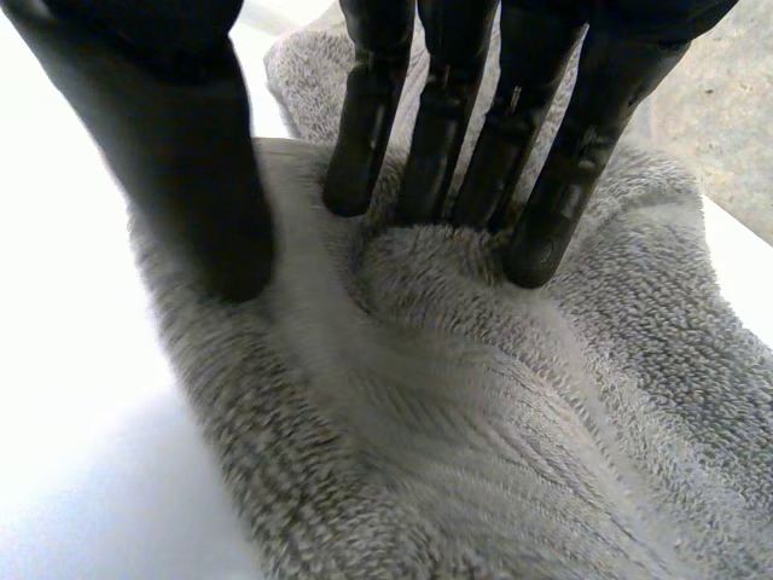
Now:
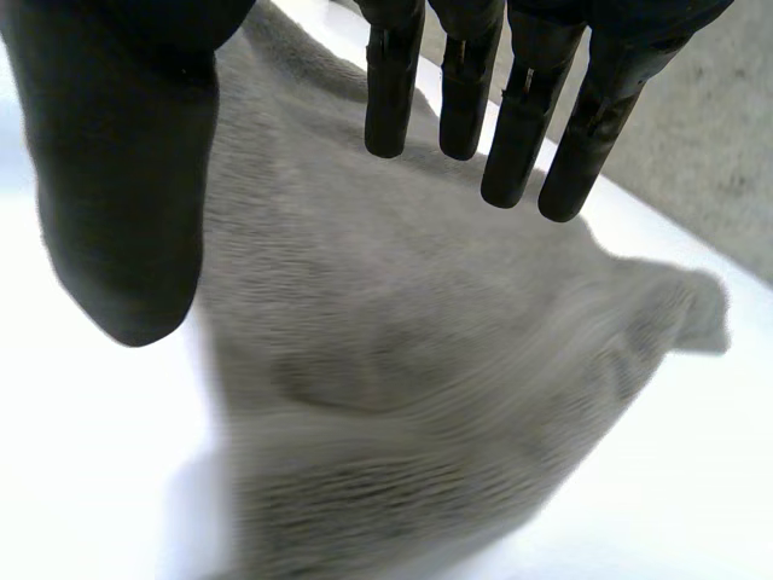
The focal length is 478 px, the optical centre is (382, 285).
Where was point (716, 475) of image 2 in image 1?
out of view
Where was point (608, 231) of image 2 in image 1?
out of view
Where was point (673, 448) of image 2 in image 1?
out of view
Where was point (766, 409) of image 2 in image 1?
out of view
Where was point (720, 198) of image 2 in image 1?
out of view
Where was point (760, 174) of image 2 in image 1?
out of view
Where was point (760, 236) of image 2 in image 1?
out of view
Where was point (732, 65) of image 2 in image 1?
out of view
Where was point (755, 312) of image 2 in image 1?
out of view
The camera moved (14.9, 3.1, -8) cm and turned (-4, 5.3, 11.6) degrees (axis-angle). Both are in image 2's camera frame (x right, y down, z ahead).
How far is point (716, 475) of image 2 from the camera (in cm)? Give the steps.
Same point in image 1: out of view, so can't triangulate
Depth by eye ≈ 30.0 cm
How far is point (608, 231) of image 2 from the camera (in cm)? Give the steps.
Same point in image 1: out of view, so can't triangulate
Depth by eye ≈ 51.7 cm
